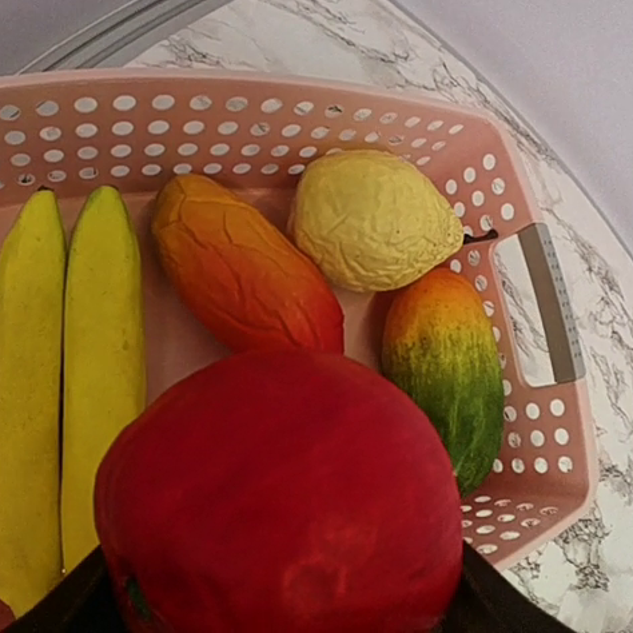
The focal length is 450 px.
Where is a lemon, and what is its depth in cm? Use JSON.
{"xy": [373, 219], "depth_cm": 18.1}
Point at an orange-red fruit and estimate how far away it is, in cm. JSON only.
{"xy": [242, 273], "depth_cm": 17.4}
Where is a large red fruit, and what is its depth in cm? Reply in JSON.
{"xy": [282, 500], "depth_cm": 6.2}
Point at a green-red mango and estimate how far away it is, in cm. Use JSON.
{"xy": [449, 366], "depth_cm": 19.4}
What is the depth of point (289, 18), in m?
0.287
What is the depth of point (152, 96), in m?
0.150
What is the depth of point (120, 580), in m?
0.066
